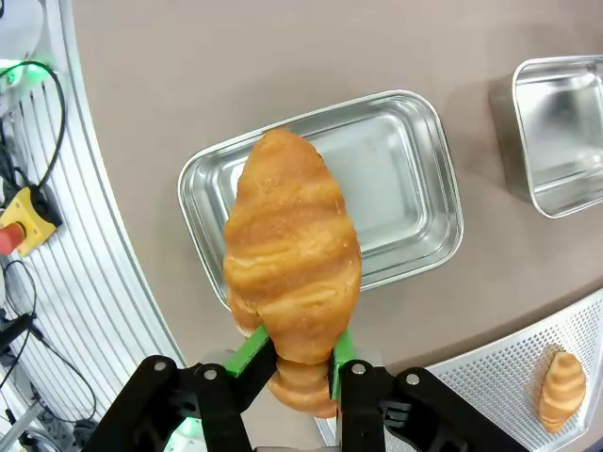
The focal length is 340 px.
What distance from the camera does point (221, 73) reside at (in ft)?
0.836

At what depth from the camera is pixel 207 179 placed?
9.88 inches

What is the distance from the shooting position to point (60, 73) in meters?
0.373

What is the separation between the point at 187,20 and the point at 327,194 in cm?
23.7

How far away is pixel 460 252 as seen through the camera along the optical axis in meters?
0.288

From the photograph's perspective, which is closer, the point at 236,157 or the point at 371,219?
the point at 236,157

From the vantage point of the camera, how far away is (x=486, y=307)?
0.992 ft

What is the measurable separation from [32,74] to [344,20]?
47.1 cm

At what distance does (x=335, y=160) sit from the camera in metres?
0.266

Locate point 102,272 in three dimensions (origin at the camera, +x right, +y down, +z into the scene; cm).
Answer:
(-30.1, 6.0, 45.2)

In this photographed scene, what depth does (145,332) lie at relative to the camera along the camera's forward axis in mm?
475

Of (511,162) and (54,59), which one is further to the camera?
(54,59)

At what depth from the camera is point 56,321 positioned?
0.481m

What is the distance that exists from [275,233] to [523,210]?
27.3 cm

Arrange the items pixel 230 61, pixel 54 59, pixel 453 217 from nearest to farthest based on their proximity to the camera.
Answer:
pixel 453 217, pixel 230 61, pixel 54 59

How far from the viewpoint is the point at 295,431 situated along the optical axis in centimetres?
34.6

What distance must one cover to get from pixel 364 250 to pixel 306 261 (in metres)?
0.171

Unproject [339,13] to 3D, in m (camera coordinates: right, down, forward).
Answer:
(0.030, -0.180, 0.240)

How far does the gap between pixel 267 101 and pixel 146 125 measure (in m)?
0.108

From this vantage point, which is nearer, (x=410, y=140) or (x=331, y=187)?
(x=331, y=187)

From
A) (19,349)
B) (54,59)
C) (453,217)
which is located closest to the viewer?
(453,217)

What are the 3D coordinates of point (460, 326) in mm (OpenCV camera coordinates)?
(157, 93, 308)

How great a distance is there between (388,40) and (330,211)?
0.207 metres
